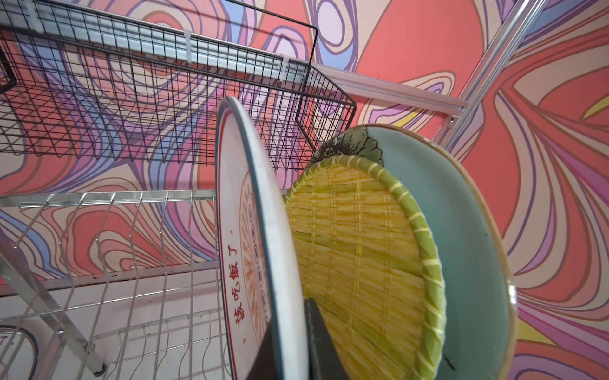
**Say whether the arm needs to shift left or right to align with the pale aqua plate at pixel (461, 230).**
Confirmed: right.

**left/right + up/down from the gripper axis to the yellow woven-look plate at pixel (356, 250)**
The gripper should go 5.0 centimetres to the right and 2.4 centimetres down.

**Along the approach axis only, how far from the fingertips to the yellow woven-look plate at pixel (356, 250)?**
6.3 centimetres or so.

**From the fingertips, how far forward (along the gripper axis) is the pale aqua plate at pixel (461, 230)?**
Still 2.2 centimetres.

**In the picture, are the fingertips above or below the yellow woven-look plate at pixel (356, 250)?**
The fingertips appear below the yellow woven-look plate at pixel (356, 250) in the picture.

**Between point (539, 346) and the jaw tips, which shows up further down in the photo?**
Point (539, 346) is further down in the photo.

